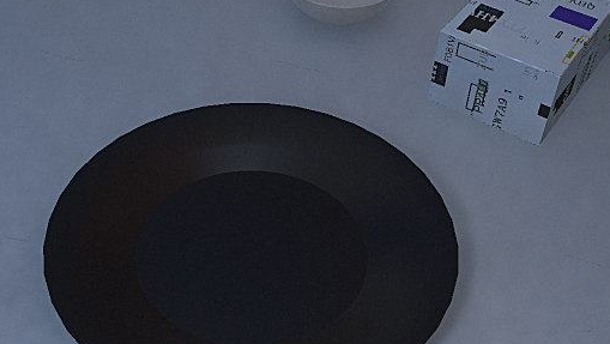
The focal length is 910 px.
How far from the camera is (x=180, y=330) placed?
548mm

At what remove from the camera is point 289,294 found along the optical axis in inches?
22.57

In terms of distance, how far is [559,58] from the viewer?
0.66 meters

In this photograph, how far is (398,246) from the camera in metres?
0.60

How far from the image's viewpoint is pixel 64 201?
59.8 centimetres

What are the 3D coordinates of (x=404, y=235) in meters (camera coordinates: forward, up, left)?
(0.604, -0.042, -0.066)

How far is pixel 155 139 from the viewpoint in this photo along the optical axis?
0.65 meters

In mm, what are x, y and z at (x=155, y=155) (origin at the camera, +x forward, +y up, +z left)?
(646, 12, 107)

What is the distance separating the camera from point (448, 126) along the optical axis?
705 millimetres

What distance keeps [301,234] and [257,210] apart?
0.04m

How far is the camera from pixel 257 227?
613 mm

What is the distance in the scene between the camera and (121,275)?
573 mm

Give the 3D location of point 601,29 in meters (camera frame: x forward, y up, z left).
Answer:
(0.707, 0.109, -0.226)
